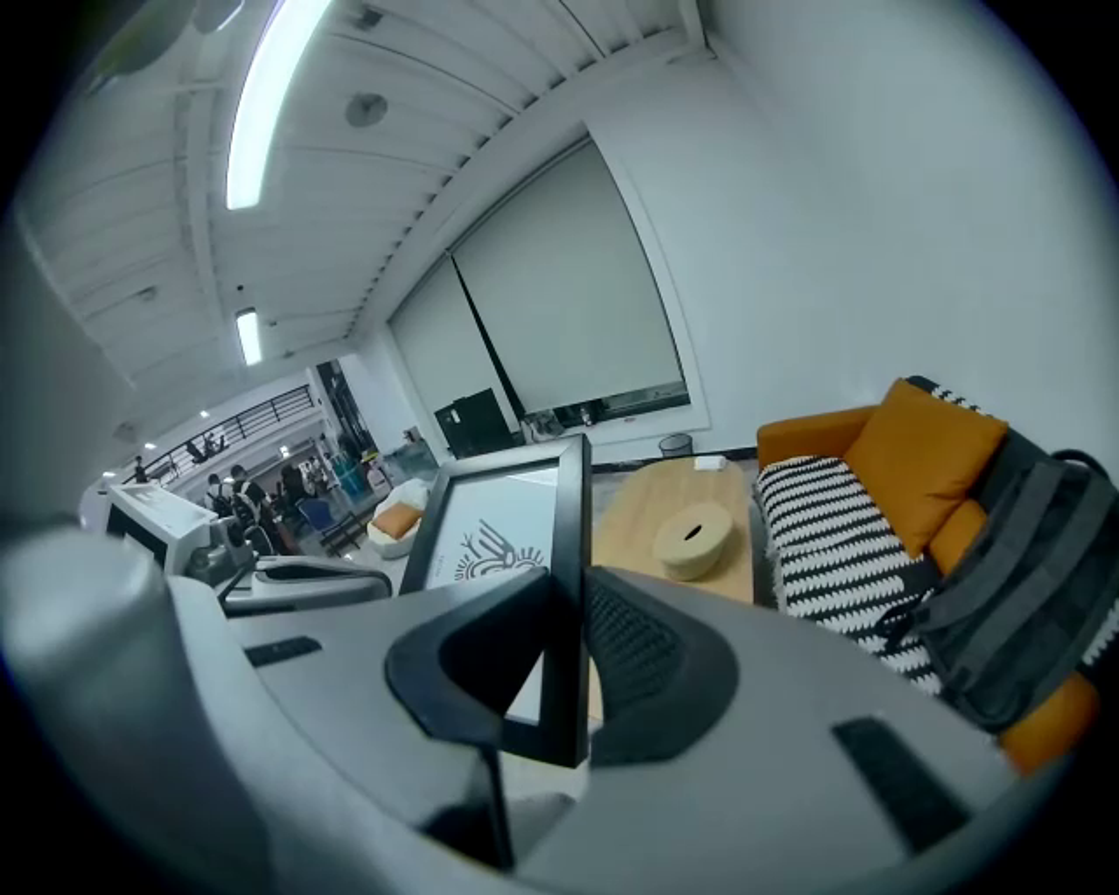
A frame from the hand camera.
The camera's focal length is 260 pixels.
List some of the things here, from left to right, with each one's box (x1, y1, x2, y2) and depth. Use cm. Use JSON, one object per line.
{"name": "orange cushion", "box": [372, 502, 423, 540], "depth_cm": 222.2}
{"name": "white window blind", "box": [390, 262, 518, 430], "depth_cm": 290.4}
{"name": "white window blind", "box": [455, 145, 682, 411], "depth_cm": 190.9}
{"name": "round beige tissue box", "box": [652, 502, 733, 580], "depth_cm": 57.6}
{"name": "black trash can", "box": [659, 434, 692, 458], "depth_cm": 171.9}

